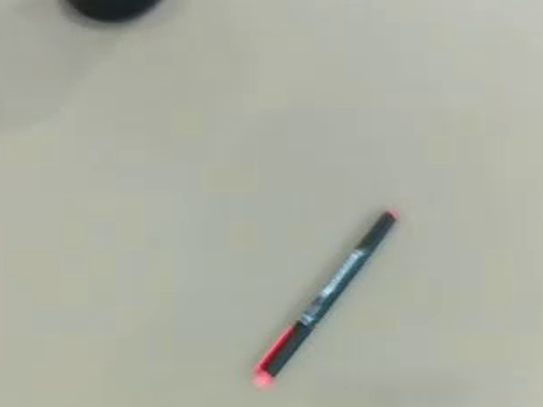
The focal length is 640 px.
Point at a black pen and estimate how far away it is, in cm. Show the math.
Position in the image: (294, 335)
Opposite edges: (255, 383), (394, 213)
Span in the image = √((394 − 255)² + (383 − 213)²) = 220 px
Actual span ≈ 13.6 cm
Distance = focal length × actual span / span in the image = 640 × 13.6 / 220 = 39.6 cm
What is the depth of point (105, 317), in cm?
40.0
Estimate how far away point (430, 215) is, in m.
0.40
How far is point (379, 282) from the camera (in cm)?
39.9
